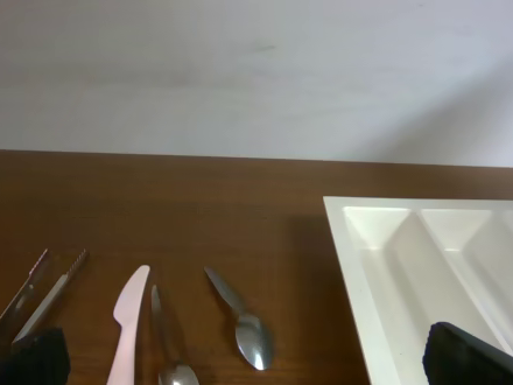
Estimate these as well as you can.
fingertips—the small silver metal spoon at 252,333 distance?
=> 8in
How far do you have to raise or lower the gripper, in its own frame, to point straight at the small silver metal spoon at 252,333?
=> down: 5in
